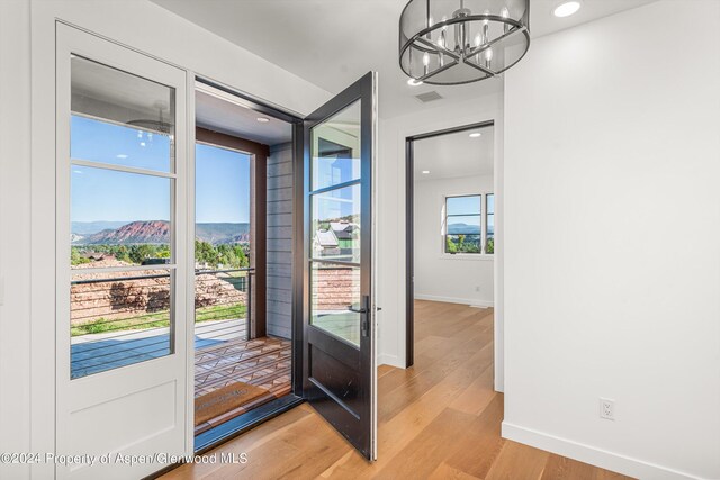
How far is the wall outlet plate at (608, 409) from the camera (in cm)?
212.1
